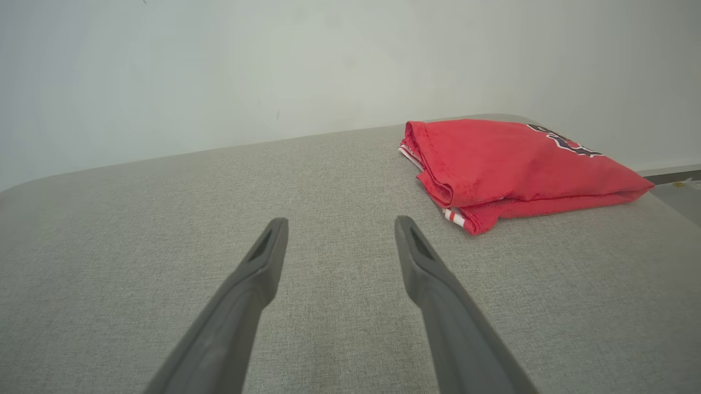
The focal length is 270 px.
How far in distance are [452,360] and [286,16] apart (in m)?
0.616

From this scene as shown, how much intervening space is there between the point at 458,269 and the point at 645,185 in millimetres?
218

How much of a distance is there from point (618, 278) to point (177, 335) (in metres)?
0.331

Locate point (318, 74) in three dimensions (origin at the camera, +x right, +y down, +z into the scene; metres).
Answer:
(-0.071, -0.302, 0.555)

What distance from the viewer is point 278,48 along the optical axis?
524 mm

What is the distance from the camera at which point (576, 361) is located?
6.10 inches

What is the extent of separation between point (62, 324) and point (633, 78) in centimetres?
104.2

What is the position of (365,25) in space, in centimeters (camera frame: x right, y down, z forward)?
(2.6, -37.2, 50.8)

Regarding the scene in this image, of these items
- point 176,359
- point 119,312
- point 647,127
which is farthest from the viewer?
point 647,127

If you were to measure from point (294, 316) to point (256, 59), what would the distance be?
1.777 ft

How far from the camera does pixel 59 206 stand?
34.7cm

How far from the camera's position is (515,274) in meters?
0.201

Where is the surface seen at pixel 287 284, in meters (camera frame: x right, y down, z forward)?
(-0.052, 0.053, 0.213)

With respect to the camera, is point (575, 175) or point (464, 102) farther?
point (464, 102)

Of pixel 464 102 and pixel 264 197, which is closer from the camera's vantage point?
pixel 264 197

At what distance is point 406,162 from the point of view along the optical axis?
335 mm

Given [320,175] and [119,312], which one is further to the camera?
[320,175]

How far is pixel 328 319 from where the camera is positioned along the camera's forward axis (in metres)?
0.191

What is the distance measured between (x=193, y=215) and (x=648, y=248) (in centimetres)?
42.9

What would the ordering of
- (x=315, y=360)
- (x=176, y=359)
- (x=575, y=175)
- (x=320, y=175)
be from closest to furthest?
(x=176, y=359)
(x=315, y=360)
(x=575, y=175)
(x=320, y=175)

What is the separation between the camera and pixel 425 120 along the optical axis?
0.621 m

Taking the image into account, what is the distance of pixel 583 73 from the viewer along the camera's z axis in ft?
1.865

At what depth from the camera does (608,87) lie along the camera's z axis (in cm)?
58.6
